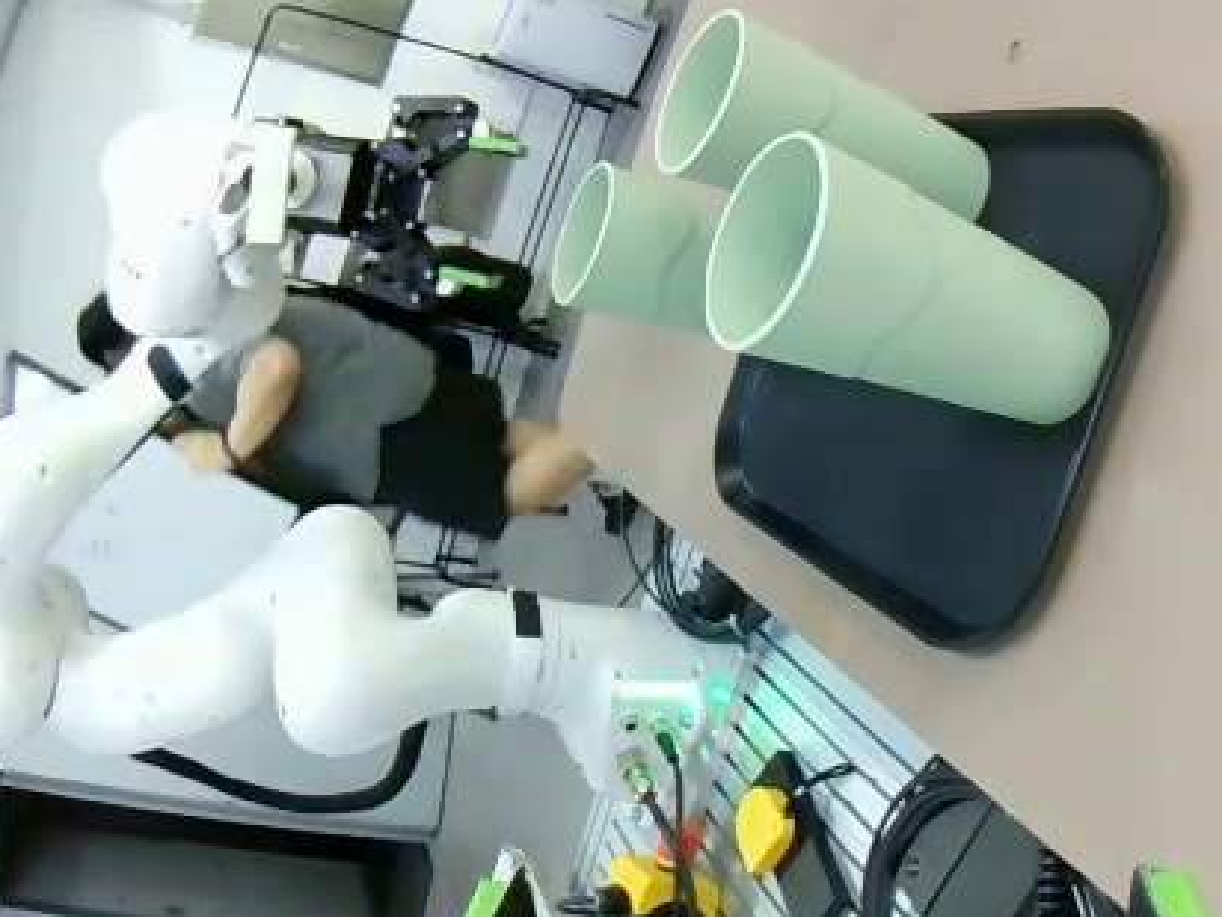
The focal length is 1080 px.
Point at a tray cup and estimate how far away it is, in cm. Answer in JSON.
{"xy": [843, 274], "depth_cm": 35.1}
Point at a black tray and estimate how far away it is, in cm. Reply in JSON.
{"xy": [929, 505], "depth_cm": 52.0}
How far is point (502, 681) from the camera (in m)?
0.858
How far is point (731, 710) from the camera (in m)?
0.857
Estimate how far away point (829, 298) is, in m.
0.354
